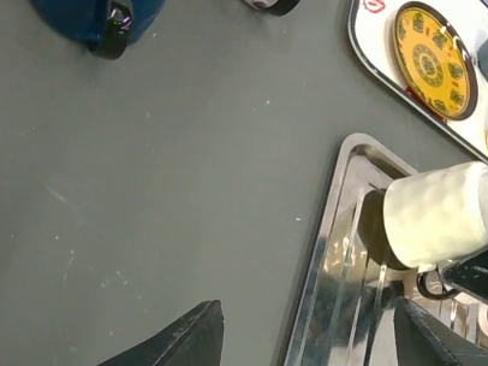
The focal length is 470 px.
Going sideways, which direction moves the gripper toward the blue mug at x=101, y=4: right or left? Left
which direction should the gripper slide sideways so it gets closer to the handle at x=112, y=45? Left
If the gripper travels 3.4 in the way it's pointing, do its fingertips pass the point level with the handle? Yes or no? No
